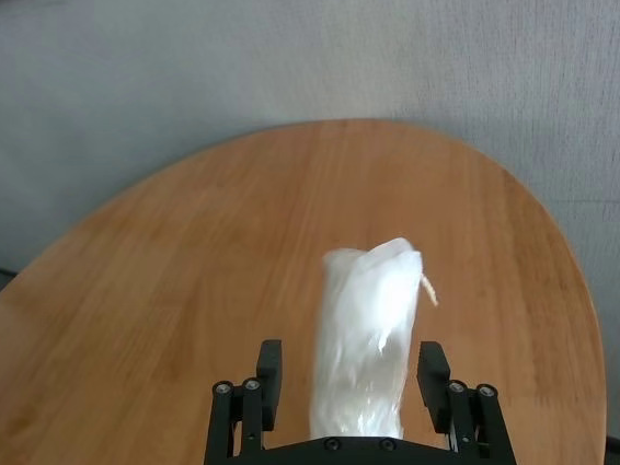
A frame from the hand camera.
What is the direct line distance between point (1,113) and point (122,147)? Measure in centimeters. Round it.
32

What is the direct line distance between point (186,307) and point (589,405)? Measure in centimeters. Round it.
30

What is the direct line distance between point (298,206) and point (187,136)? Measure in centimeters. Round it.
33

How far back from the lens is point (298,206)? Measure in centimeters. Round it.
43

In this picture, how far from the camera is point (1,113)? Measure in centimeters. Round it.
90

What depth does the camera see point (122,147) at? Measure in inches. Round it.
31

